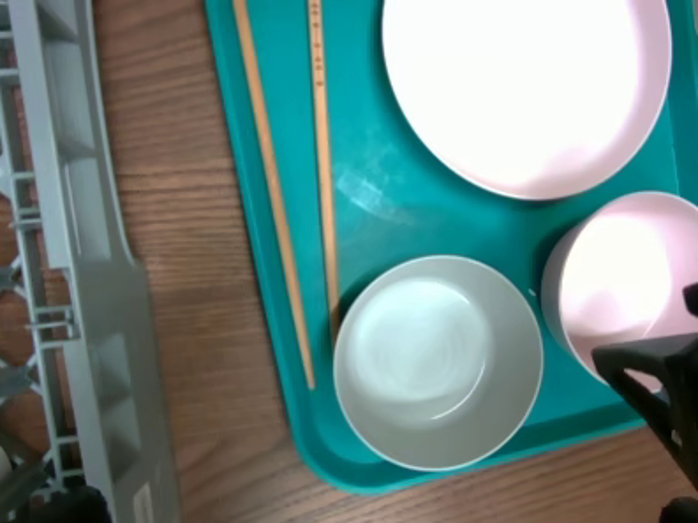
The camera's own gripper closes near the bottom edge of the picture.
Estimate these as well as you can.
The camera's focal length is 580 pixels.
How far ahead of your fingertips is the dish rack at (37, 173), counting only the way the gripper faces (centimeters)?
Something like 15.3 cm.

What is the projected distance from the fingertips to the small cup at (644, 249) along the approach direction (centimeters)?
29.1 cm or so.

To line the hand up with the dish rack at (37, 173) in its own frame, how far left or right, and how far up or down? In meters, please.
To center the dish rack at (37, 173) on the tool axis, the gripper moves 0.135 m to the left and 0.026 m up.

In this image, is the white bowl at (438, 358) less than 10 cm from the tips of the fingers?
Nope.

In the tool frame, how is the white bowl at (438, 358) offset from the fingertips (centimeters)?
Go 3.3 cm to the right, 10.9 cm down and 24.2 cm forward.

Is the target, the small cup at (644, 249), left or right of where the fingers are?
Right, no doubt.

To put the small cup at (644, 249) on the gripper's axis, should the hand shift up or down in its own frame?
For pointing at the small cup at (644, 249), the required vertical shift in the gripper's own frame is down.

